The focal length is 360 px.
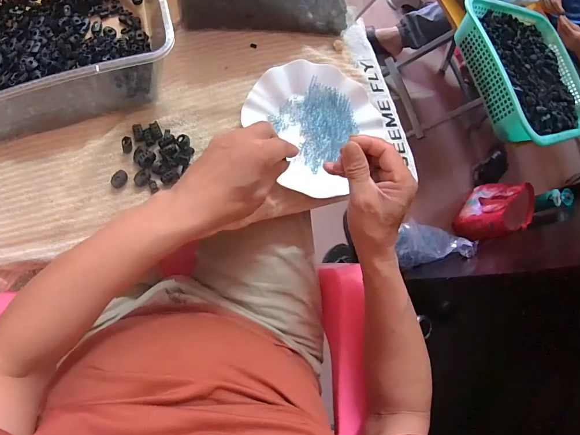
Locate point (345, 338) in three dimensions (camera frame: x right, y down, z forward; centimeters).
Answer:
(7.7, 15.6, 44.1)

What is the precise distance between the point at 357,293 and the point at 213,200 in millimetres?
234

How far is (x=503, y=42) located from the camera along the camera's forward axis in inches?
22.09

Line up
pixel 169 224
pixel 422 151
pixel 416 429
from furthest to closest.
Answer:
pixel 422 151 → pixel 416 429 → pixel 169 224

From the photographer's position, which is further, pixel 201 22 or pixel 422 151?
pixel 422 151

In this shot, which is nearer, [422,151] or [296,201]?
[296,201]

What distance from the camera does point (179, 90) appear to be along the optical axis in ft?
1.374

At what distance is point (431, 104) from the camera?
1.156 metres

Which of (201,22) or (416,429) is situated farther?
(201,22)

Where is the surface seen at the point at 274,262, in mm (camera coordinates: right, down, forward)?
(-20, 59, 464)

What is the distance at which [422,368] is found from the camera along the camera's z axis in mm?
379

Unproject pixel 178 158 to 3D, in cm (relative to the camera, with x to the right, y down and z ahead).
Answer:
(-12.9, -7.0, 39.9)

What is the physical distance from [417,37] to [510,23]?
47.9 cm

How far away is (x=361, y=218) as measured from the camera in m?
0.344

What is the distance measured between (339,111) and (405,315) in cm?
27.0

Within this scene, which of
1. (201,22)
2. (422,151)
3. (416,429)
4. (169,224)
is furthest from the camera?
(422,151)

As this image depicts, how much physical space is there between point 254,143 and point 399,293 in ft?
0.719

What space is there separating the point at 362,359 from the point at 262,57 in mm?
424

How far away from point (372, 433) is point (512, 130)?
1.712 ft

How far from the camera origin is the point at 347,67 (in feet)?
1.633

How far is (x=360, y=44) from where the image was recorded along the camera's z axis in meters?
0.515

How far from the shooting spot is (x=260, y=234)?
0.471 metres

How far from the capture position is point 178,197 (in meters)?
0.292
